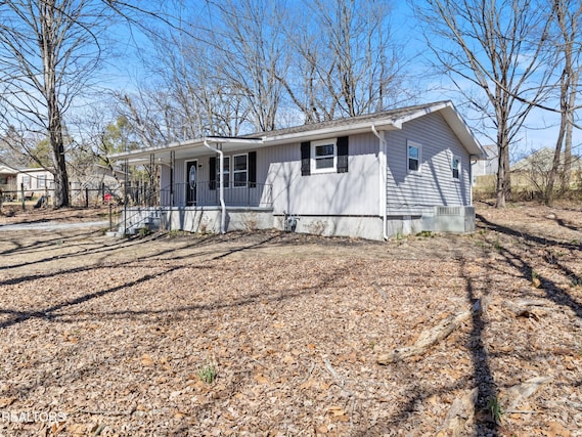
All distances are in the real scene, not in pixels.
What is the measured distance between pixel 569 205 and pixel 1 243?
1911cm

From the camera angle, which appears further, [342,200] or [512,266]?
[342,200]

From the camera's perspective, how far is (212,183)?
47.4ft

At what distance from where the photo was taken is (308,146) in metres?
11.6

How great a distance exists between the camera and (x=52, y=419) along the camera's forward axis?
2.70 meters

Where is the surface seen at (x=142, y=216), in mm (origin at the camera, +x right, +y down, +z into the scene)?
(-5045, -72, 13910)

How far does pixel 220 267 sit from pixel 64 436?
14.5ft

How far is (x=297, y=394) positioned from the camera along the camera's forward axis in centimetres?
290

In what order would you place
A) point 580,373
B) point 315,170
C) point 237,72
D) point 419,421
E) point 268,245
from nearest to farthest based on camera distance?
1. point 419,421
2. point 580,373
3. point 268,245
4. point 315,170
5. point 237,72

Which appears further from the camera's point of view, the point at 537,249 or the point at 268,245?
the point at 268,245

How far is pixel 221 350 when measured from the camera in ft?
12.0

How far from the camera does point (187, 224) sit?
1271cm

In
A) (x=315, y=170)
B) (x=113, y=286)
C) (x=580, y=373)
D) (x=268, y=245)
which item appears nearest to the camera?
(x=580, y=373)

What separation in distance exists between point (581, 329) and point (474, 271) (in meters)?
2.41

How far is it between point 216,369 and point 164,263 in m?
4.54

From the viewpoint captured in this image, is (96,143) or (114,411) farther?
(96,143)

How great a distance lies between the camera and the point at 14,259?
8.32 meters

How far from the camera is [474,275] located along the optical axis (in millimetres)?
5819

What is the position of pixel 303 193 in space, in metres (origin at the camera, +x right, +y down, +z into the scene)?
(0.36, -0.72, 11.76)

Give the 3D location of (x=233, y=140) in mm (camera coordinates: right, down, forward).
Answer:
(-1665, -2267, 11843)

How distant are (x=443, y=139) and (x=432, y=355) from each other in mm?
11309

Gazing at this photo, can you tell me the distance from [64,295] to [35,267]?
2522 millimetres

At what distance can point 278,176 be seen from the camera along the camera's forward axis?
40.6 ft
